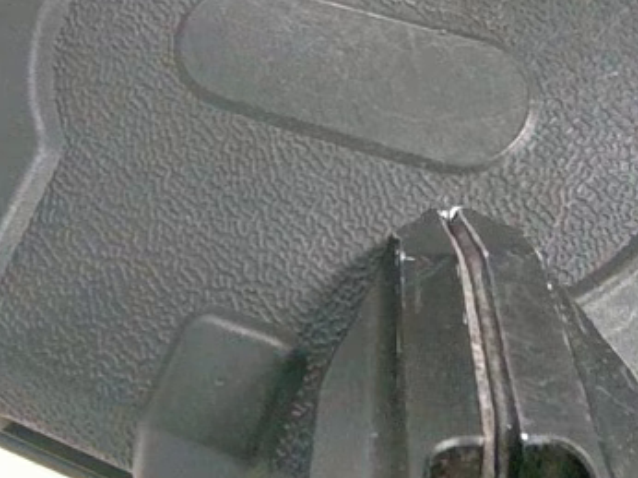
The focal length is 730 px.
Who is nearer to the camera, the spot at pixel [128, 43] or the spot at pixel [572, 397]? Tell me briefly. The spot at pixel [572, 397], it seems.
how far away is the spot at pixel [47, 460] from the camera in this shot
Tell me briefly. 0.121 m.
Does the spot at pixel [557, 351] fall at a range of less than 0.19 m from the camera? Yes
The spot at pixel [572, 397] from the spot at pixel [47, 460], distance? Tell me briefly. Roughly 0.082 m in a straight line.
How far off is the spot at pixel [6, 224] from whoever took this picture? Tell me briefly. That's 0.113 m.
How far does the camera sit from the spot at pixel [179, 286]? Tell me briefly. 0.108 m, roughly.
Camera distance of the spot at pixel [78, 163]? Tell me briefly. 0.115 m from the camera.
